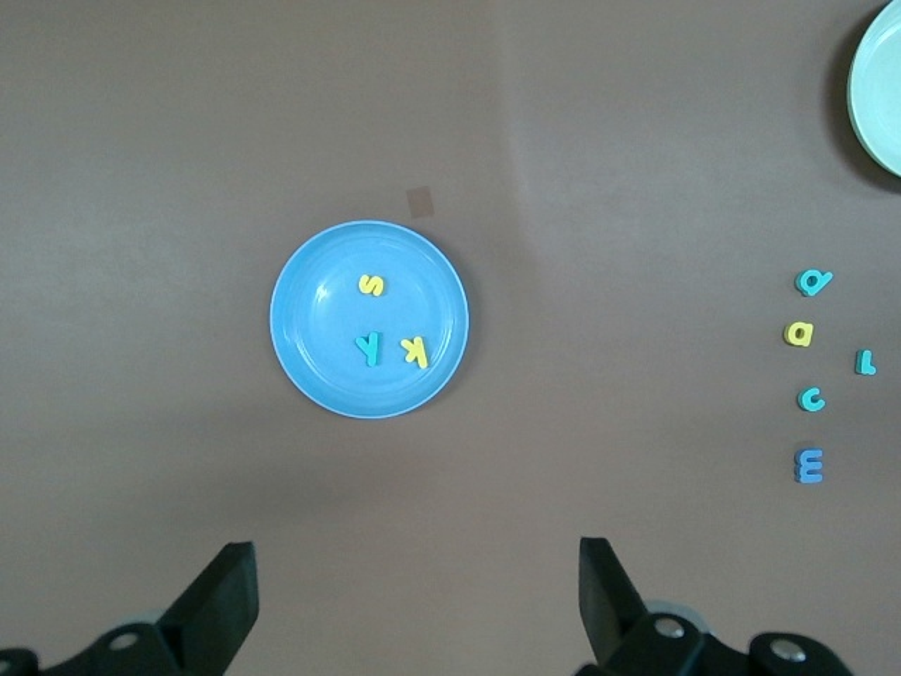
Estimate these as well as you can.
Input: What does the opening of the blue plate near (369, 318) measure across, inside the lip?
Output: 188 mm
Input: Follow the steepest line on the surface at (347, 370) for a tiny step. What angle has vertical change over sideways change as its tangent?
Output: 2°
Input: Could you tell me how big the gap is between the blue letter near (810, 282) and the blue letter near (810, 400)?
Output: 96 mm
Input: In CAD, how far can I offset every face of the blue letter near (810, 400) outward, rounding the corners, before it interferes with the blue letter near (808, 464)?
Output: 39 mm
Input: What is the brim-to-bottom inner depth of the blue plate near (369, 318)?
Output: 17 mm
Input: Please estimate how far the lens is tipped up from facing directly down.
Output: 5°
